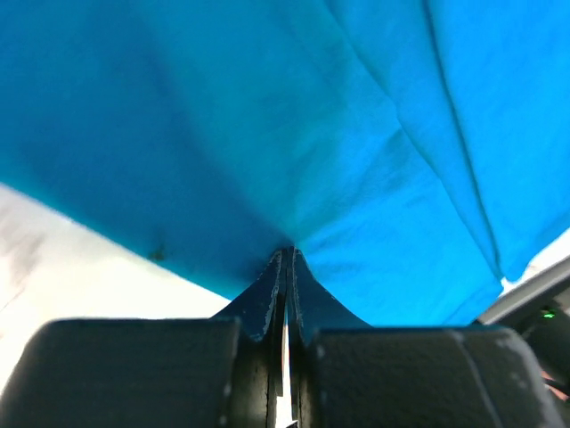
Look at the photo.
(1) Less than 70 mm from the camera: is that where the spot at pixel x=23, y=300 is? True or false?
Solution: False
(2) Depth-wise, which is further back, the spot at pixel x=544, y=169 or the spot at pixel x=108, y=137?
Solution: The spot at pixel x=544, y=169
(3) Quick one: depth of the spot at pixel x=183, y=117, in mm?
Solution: 102 mm
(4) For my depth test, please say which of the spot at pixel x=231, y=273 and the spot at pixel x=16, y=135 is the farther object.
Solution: The spot at pixel x=231, y=273
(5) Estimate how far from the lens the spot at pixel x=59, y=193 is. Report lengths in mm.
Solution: 97 mm
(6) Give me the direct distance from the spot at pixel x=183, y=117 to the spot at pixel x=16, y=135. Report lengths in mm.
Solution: 41 mm
